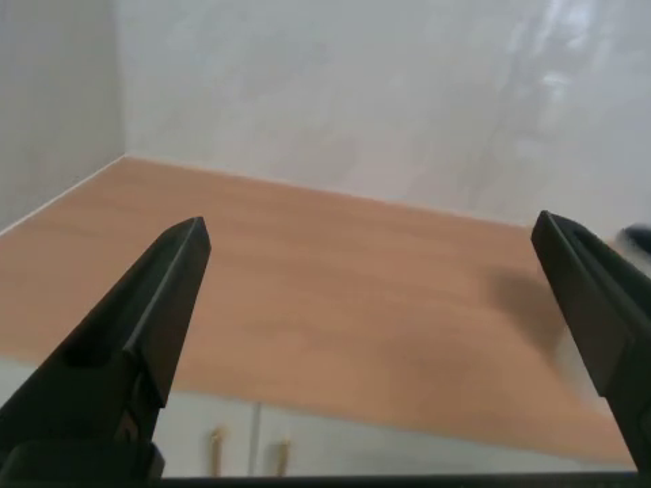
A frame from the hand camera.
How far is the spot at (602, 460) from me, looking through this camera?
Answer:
About 46.9 centimetres
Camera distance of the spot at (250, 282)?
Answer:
About 64.9 centimetres
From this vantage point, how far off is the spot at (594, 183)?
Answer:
About 93.9 centimetres
